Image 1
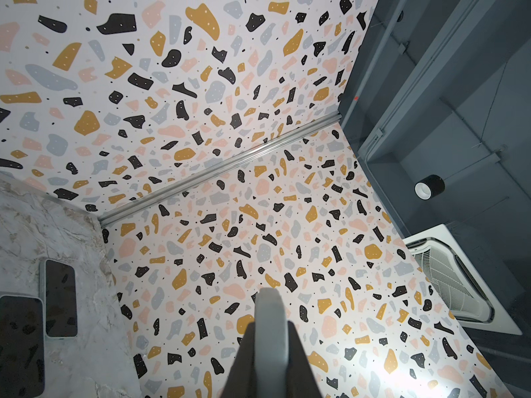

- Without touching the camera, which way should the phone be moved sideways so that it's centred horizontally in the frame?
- Right
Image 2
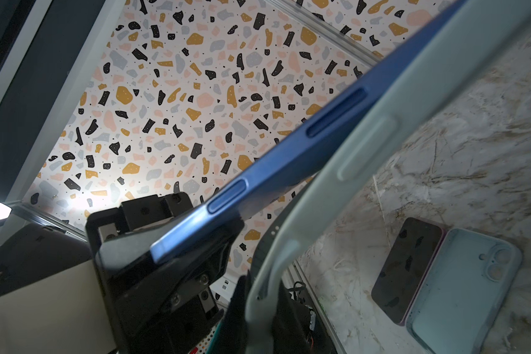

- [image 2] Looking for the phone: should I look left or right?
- Right
